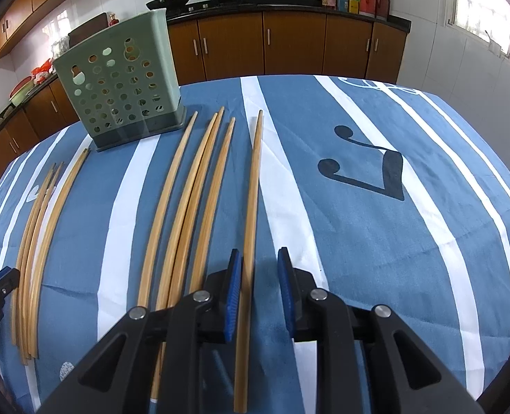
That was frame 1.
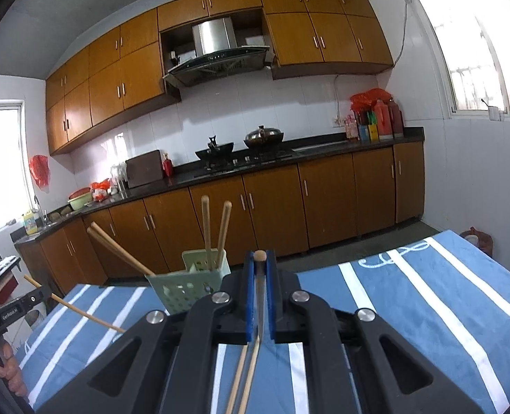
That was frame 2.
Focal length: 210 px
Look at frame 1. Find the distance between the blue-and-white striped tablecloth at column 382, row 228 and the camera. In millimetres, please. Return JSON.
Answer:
{"value_mm": 135}
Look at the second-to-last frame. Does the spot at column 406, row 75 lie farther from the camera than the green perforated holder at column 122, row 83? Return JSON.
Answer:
{"value": true}
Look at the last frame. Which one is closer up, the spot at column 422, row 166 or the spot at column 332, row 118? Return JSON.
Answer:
{"value": "spot at column 422, row 166"}
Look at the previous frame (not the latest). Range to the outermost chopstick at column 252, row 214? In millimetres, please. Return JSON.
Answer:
{"value_mm": 145}
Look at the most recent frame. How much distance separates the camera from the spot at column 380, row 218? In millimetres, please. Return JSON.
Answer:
{"value_mm": 1493}
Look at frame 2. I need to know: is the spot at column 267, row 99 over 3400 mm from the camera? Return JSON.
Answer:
{"value": false}
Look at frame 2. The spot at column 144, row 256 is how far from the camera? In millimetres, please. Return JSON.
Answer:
{"value_mm": 1541}
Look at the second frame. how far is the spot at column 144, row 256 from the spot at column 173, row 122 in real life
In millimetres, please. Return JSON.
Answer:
{"value_mm": 1227}
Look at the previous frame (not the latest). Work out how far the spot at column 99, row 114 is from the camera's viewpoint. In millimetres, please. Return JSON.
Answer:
{"value_mm": 178}
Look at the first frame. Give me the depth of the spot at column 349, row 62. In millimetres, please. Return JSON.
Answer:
{"value_mm": 1140}
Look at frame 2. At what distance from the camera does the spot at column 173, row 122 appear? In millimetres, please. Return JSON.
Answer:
{"value_mm": 1778}
